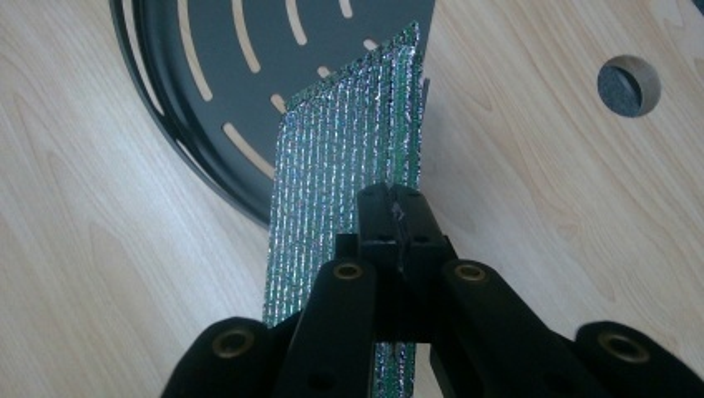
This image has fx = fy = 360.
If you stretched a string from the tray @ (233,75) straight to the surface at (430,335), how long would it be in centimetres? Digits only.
24.1
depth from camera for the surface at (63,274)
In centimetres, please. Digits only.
24.3
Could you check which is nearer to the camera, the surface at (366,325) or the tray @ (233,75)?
surface at (366,325)
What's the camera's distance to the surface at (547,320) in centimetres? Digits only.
25.6
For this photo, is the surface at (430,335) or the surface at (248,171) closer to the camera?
surface at (430,335)
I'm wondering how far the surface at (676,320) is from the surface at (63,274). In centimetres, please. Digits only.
43.3
